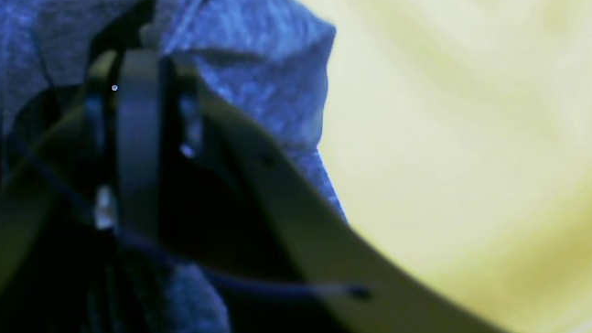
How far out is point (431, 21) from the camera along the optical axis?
20.0 cm

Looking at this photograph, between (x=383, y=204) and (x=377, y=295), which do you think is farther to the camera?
(x=383, y=204)

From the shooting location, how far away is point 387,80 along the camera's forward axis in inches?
7.65

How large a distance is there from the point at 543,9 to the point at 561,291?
0.10 meters

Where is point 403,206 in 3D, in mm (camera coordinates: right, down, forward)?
(36, 13, 194)

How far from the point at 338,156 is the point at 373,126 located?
1.7 centimetres

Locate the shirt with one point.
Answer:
(231, 11)

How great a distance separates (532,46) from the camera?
21.0 cm

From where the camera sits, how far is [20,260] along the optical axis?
58 millimetres

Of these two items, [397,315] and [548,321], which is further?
[548,321]

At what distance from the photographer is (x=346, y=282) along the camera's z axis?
2.56 inches

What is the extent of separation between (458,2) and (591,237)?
97mm

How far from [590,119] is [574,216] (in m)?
0.04

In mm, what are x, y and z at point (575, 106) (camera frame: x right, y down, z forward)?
(102, -24, 213)

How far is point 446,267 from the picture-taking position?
19.7cm

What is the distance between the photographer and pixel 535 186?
0.672 feet

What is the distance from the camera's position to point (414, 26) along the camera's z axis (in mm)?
197
